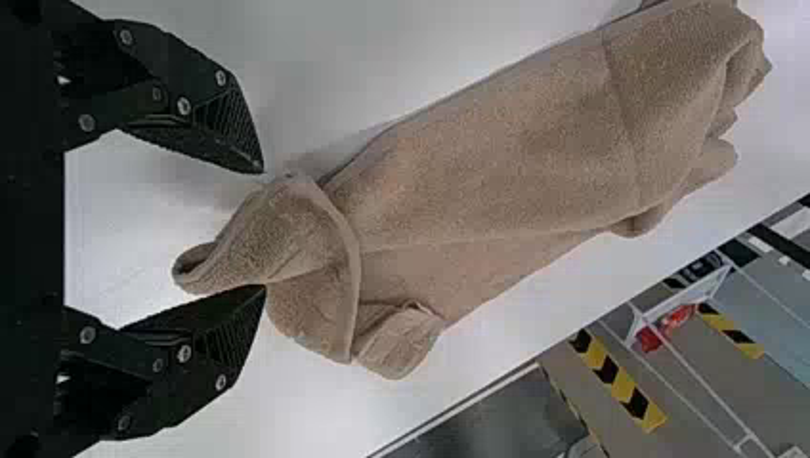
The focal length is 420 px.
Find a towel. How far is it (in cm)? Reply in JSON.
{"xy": [558, 155], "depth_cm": 29.9}
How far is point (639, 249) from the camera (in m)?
0.534
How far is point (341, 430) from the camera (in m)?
0.483
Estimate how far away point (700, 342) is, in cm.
208.6
